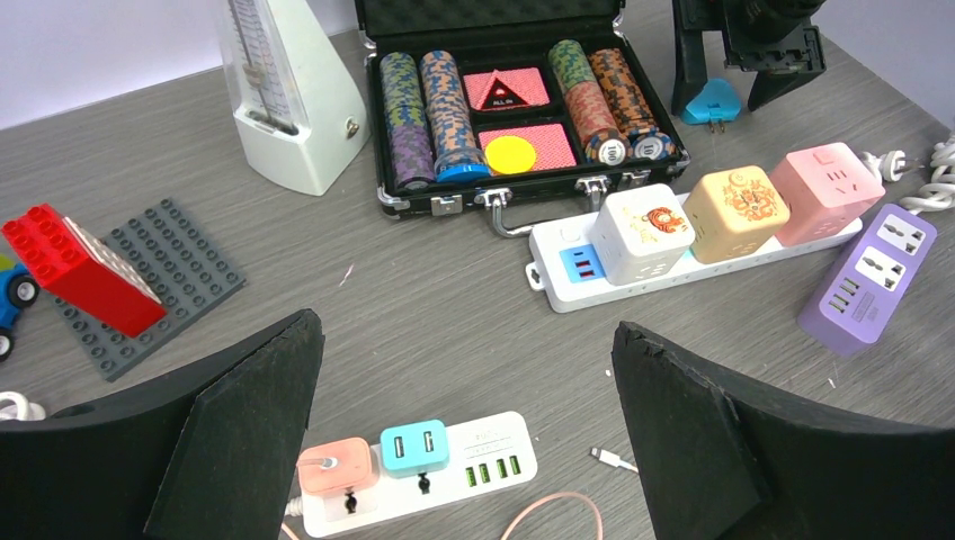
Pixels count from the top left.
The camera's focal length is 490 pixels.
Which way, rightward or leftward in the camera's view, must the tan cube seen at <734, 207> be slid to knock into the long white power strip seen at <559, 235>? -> leftward
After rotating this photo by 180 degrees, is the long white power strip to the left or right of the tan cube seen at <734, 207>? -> right
